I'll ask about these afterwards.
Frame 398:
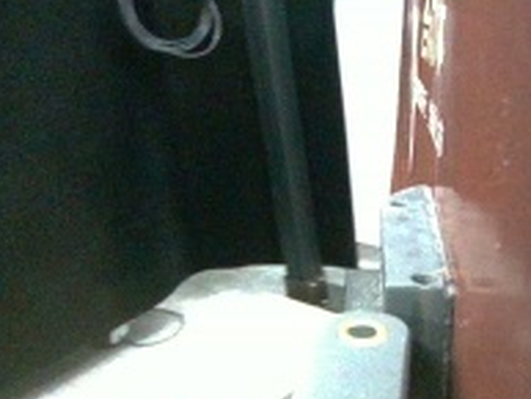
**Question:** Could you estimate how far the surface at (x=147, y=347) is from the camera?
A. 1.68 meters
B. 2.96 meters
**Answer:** A

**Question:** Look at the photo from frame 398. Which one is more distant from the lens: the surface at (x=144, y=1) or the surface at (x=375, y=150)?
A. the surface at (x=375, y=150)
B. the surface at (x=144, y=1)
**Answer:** A

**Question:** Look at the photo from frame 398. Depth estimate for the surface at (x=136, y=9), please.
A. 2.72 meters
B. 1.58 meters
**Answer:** B

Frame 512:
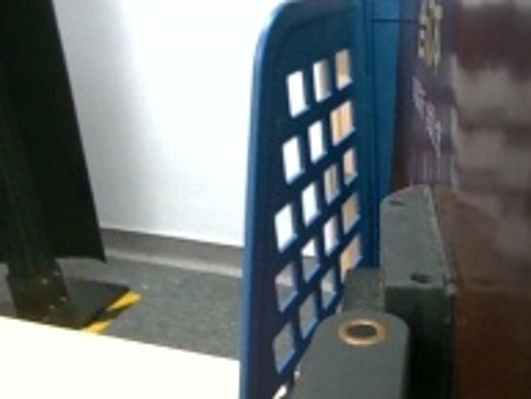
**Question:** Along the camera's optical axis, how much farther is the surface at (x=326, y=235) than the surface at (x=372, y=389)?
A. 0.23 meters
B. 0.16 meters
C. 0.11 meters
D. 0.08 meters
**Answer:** B

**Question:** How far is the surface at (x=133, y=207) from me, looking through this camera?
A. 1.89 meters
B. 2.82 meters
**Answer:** A

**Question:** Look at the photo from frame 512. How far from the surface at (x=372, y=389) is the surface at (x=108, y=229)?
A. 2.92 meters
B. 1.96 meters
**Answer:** B

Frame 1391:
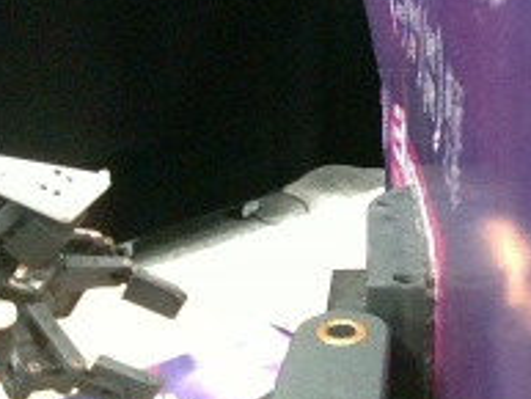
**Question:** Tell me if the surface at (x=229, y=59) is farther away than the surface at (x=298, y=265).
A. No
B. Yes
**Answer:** B

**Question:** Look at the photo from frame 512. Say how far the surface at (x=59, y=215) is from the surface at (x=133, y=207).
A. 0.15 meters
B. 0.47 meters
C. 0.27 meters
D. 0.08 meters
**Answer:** C

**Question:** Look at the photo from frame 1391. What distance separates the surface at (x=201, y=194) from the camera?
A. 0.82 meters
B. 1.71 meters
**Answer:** B

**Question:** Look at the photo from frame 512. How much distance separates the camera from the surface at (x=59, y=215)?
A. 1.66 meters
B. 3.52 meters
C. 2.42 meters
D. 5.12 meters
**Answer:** A

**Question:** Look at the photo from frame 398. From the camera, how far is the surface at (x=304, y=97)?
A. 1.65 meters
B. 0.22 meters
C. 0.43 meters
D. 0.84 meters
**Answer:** A

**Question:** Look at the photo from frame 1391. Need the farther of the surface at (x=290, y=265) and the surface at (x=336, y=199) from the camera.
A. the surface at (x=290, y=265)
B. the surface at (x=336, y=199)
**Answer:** B

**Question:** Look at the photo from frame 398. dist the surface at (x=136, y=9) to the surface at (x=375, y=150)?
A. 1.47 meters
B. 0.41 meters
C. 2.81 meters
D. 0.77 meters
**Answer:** D

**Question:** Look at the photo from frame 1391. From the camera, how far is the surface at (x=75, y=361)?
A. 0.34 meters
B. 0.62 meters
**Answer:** A

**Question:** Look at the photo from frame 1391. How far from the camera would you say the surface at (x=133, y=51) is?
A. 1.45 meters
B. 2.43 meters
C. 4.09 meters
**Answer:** A

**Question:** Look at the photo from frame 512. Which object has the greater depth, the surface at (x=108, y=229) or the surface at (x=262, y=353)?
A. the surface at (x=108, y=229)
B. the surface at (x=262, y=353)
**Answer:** A

